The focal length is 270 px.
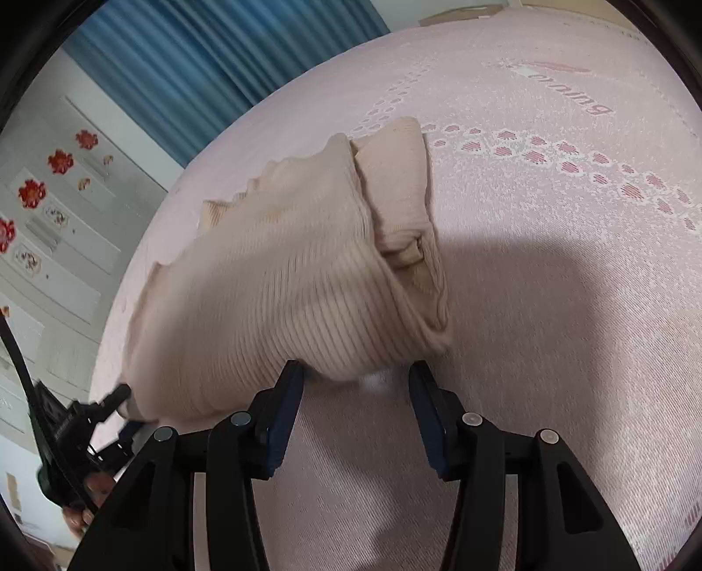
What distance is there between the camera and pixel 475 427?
0.07 m

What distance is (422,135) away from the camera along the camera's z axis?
19.9cm

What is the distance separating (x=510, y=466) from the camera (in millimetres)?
61

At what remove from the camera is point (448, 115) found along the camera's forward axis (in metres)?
0.20

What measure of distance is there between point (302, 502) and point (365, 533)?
36mm

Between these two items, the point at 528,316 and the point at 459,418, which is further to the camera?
the point at 528,316

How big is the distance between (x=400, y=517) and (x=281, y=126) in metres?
0.59

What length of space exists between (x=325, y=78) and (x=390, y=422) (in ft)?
2.77

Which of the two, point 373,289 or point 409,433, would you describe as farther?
point 373,289

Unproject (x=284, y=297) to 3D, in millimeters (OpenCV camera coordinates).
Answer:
(-40, -2, 147)

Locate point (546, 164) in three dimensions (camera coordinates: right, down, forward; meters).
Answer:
(0.124, -0.088, 0.126)

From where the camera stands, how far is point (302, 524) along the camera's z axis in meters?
0.10

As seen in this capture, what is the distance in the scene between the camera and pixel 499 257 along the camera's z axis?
0.387 feet

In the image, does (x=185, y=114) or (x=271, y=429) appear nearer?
(x=271, y=429)

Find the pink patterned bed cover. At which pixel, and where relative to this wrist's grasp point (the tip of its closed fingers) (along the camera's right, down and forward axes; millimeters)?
[549,308], offset (82, -33, -34)

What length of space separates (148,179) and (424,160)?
8.996ft

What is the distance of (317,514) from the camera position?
0.10 meters

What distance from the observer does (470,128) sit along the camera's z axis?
6.96 inches
